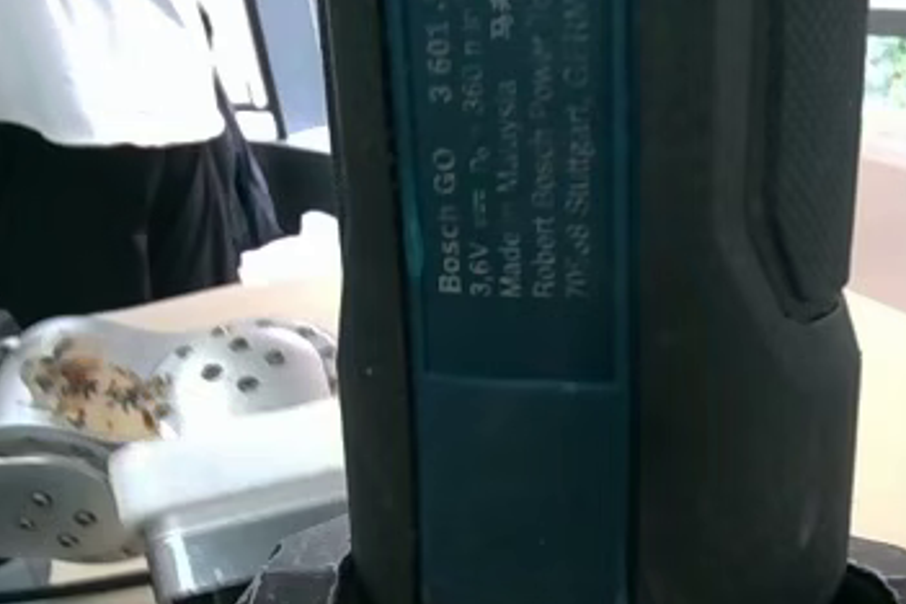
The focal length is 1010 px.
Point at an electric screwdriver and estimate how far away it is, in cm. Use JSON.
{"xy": [594, 29], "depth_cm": 5.7}
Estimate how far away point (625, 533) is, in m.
0.064
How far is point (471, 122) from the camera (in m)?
0.060
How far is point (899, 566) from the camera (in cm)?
8.1
